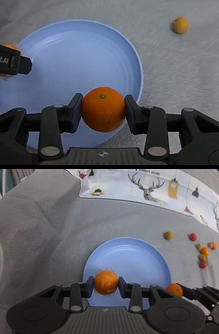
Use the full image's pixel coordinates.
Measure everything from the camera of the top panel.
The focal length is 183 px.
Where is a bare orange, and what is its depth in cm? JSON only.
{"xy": [103, 109], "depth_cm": 11.9}
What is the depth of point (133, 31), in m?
0.295
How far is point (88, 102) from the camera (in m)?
0.124
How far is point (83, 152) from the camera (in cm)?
5.7
